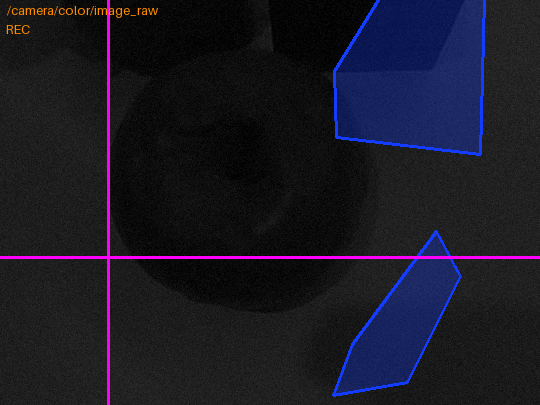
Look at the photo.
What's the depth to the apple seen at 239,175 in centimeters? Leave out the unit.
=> 22.3
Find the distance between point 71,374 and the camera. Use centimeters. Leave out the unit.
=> 27.5
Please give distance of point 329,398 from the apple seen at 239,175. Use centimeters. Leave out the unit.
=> 9.5
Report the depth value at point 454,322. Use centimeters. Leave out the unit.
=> 27.7
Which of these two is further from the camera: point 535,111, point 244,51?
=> point 535,111
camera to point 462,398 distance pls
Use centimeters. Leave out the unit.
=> 27.1
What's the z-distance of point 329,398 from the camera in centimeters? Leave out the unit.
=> 27.2
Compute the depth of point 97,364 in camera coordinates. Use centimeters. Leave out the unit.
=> 27.6
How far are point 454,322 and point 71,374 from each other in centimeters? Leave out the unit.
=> 13.6
